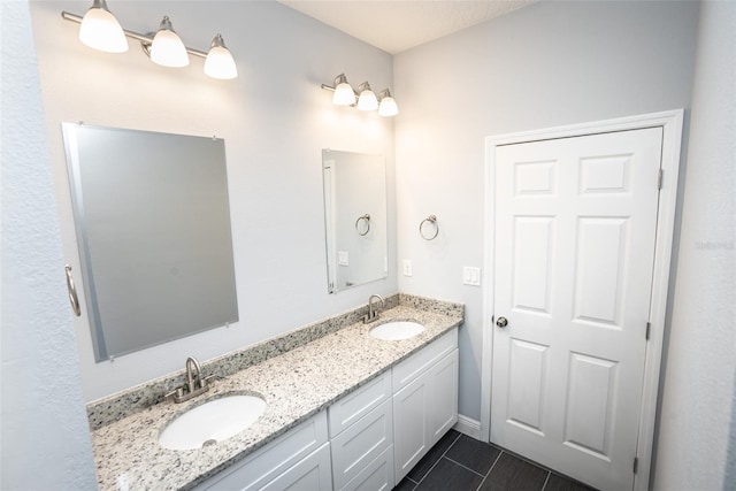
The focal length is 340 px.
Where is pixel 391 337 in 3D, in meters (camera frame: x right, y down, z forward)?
(0.16, 0.64, 2.38)

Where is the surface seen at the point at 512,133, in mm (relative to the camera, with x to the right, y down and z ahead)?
(866, -670, 2037)

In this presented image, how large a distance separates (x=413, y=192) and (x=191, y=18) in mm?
1639

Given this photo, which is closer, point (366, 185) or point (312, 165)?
point (312, 165)

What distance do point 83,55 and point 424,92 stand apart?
1.87 metres

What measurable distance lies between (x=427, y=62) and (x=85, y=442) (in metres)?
2.53

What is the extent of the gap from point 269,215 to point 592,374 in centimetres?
199

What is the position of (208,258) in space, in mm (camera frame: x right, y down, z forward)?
(-744, 59, 1585)

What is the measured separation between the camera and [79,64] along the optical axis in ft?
3.99

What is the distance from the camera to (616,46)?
1.69 m

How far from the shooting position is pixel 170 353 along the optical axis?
149 centimetres

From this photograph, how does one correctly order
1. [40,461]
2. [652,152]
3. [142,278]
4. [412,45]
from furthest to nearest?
[412,45]
[652,152]
[142,278]
[40,461]

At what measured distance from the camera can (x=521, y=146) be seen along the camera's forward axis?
201 cm

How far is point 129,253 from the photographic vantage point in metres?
1.35

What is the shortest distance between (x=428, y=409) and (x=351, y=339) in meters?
0.66

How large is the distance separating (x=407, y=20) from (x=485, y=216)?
128cm

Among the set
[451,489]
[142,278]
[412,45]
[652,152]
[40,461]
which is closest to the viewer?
[40,461]

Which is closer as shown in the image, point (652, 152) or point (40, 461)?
point (40, 461)

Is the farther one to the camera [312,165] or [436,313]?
[436,313]

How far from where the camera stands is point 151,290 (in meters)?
1.41

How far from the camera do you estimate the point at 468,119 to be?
220 centimetres

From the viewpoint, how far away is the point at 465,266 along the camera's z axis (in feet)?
7.66

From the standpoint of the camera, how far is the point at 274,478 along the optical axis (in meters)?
1.29
